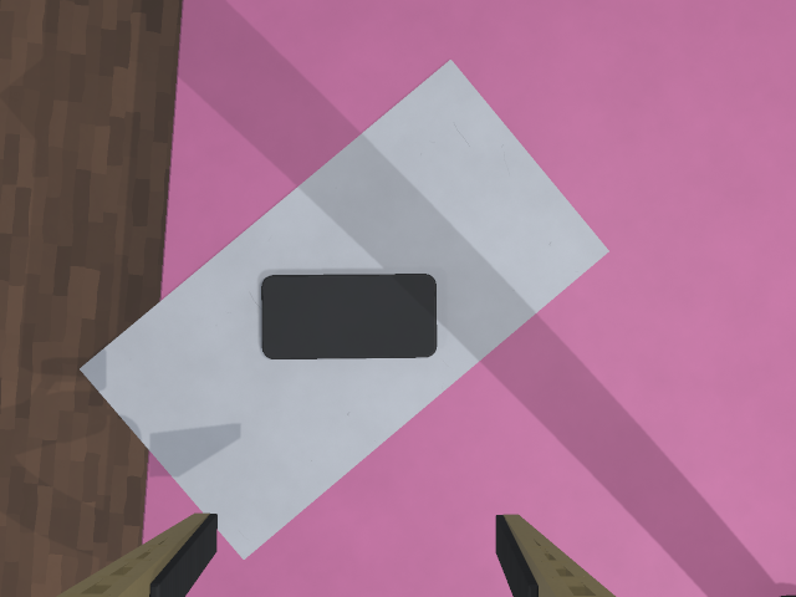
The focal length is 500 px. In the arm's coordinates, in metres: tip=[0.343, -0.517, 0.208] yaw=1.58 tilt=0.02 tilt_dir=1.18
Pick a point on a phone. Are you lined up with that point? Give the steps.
Phone: at (348, 316)
Going straight down, the gripper lands at: (376, 371)
Offset right in the image: about -0.023 m
Offset up in the image: about 0.047 m
Image right, in the arm's axes = (cos(yaw), sin(yaw)) = (cos(1.58), sin(1.58)) = (-0.009, 1.000)
Image up, in the arm's axes = (-sin(yaw), cos(yaw)) = (-1.000, -0.009)
Move = offset right * image right + offset up * image up = -0.023 * (-0.009, 1.000) + 0.047 * (-1.000, -0.009) = (-0.047, -0.023) m
New position = tip + move = (0.343, -0.517) + (-0.047, -0.023) = (0.296, -0.540) m
Distance to move = sqrt((-0.047)^2 + (-0.023)^2) = 0.052 m
Lined up (within 0.02 m)? 0.052 >= 0.02, so no
